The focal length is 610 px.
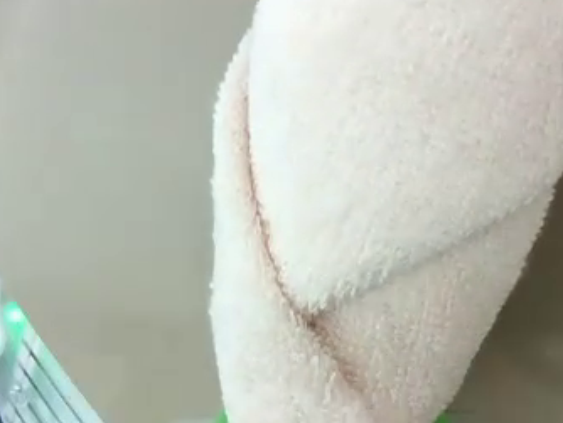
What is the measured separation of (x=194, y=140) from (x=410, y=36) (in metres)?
0.165

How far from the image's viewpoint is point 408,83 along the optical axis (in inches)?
3.69

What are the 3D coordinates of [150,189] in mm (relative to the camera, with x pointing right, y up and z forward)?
(-57, 10, 263)

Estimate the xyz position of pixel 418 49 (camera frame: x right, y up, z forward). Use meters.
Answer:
(0.021, 0.026, 0.092)

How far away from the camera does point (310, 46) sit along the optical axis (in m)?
0.098

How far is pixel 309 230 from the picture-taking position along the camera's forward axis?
10.0 cm

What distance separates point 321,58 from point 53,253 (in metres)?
0.253

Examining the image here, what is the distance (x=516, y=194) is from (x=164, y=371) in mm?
199

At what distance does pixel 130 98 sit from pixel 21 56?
0.117 meters

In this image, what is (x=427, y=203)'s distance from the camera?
95mm

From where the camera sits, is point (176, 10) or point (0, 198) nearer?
point (176, 10)

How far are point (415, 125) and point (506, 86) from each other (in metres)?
0.016

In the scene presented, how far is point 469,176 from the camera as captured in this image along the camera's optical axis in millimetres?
94

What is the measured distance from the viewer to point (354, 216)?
9.7 centimetres

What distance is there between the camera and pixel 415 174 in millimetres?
95

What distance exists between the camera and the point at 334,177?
0.098 m

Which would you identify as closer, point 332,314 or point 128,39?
point 332,314

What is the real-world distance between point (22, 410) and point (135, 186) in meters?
0.463

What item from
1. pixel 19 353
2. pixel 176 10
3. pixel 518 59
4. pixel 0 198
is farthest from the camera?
pixel 19 353

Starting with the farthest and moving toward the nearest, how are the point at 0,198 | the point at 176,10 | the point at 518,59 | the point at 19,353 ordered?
the point at 19,353
the point at 0,198
the point at 176,10
the point at 518,59

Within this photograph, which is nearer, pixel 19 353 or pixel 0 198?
pixel 0 198

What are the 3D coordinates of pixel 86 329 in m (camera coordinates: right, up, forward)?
(-0.098, -0.058, 0.292)

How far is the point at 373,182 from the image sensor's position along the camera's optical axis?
0.097 m
